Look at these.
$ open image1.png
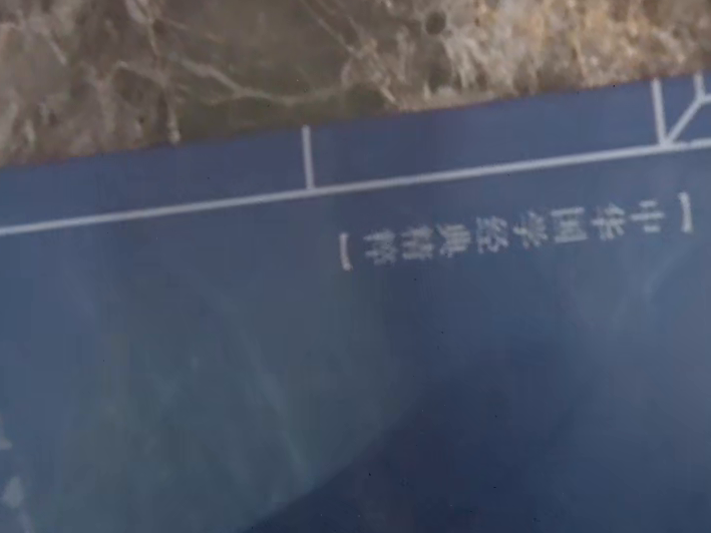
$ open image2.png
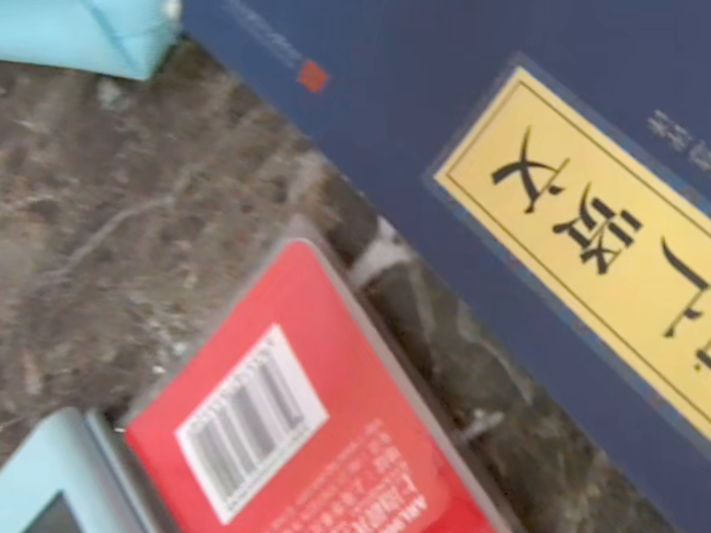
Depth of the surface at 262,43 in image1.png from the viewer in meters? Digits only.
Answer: 0.110
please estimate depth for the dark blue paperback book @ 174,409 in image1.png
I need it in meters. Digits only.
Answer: 0.110
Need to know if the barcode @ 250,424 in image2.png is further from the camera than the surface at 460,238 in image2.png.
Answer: Yes
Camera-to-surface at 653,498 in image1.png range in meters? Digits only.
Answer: 0.087
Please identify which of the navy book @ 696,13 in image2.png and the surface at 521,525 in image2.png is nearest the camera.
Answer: navy book @ 696,13 in image2.png
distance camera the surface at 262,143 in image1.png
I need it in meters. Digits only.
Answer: 0.102
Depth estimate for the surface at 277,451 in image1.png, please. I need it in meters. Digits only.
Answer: 0.105
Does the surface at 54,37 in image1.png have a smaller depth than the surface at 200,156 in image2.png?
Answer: Yes
